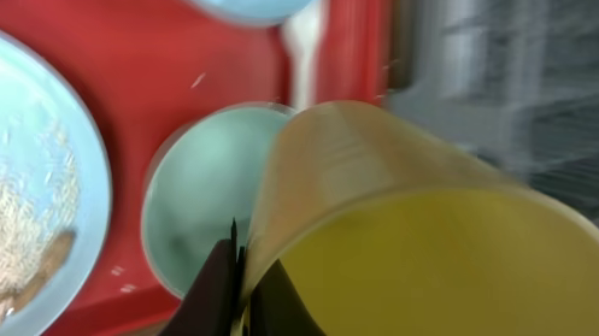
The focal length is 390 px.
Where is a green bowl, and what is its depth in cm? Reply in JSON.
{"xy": [206, 168], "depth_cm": 25.7}
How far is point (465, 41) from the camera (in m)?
0.27
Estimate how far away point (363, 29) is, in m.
0.30
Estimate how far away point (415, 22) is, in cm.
30.4
